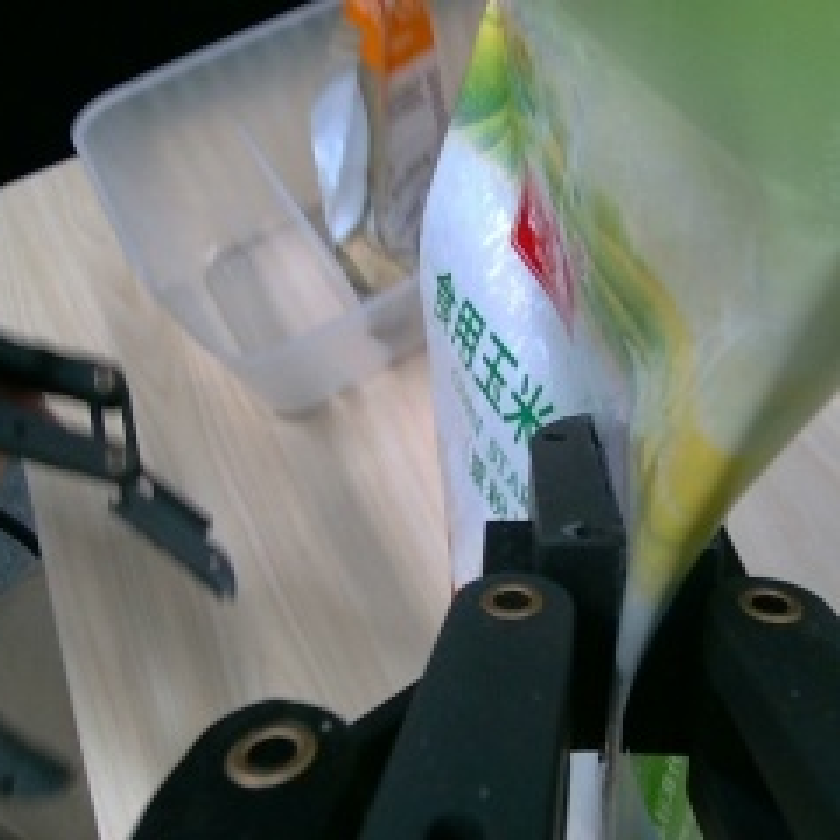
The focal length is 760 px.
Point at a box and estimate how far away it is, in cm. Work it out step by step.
Location: (190, 138)
Edge pixels: (198, 55), (344, 388)
Size in pixels = √((344 − 198)² + (388 − 55)²) = 364 px
Physical size ≈ 16.5 cm
Depth = focal length × physical size / size in pixels = 760 × 16.5 / 364 = 34.5 cm
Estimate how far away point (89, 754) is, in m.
0.269
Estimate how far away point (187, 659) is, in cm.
28.5
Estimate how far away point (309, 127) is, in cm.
38.3
